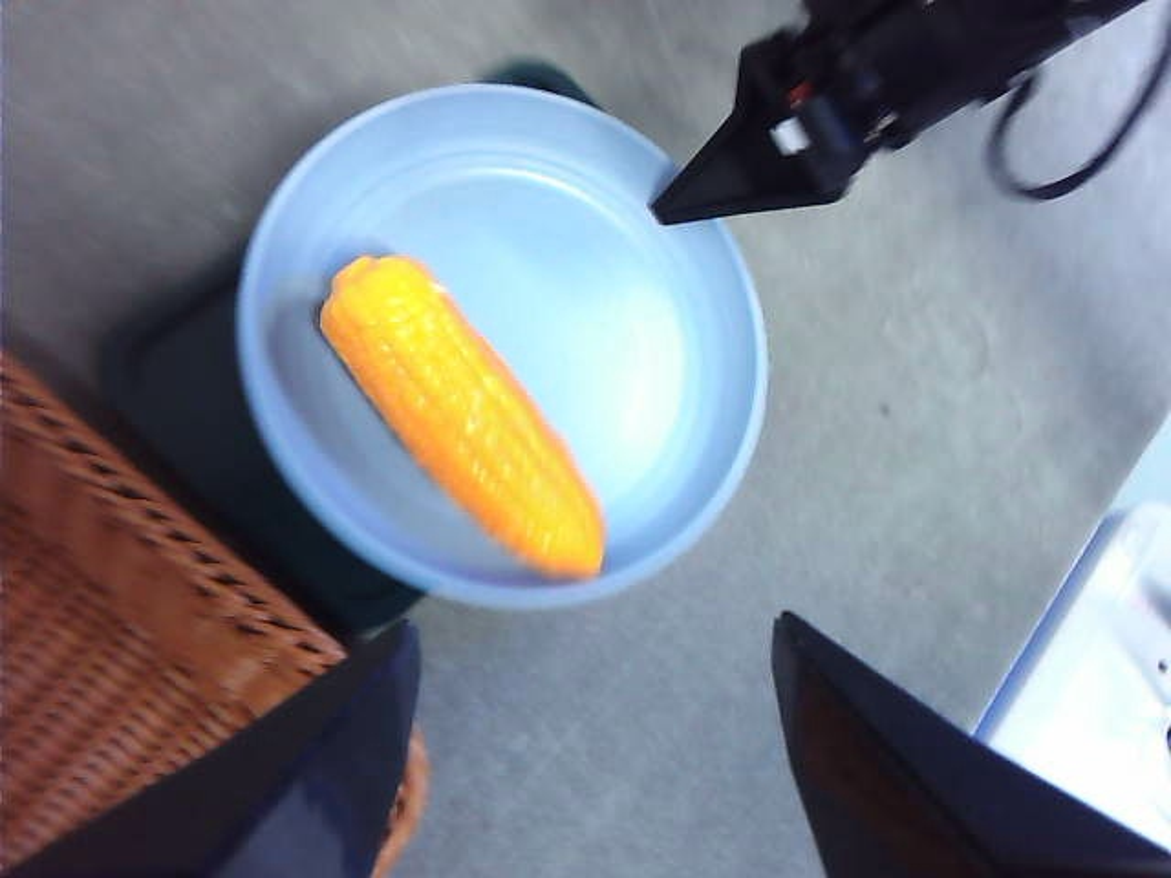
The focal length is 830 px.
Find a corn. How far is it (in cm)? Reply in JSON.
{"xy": [412, 352], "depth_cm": 30.5}
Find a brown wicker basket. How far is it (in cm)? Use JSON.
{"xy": [149, 644], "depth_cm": 31.3}
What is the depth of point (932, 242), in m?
0.488
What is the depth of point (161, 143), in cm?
38.4
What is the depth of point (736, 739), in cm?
37.4
